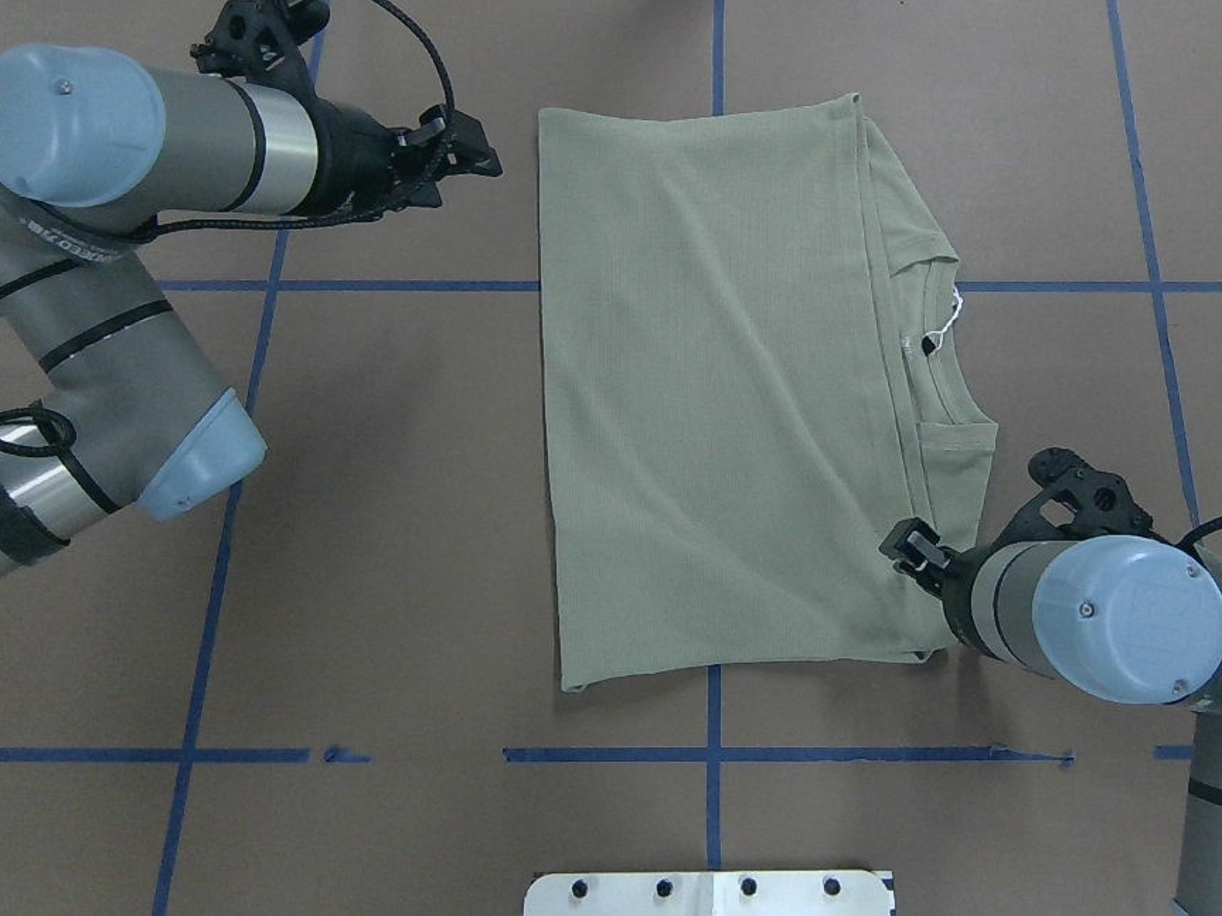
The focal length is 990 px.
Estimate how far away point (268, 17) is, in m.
0.60
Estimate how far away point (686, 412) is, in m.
0.84
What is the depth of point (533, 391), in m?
0.86
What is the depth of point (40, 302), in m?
0.53
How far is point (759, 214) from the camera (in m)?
0.92
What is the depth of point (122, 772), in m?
0.74
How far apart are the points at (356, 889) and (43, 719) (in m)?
0.28
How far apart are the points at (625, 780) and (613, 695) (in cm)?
6.3
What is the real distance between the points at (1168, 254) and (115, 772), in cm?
97.2
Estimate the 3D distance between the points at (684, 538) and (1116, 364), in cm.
41.3
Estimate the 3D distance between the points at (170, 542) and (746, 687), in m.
0.49
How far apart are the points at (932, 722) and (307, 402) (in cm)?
58.6
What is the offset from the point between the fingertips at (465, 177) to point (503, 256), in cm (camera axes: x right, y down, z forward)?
-0.2, 4.2, 13.4
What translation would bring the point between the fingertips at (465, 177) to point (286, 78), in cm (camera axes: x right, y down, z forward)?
-7.1, -2.9, -14.7
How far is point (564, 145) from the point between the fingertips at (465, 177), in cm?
18.1
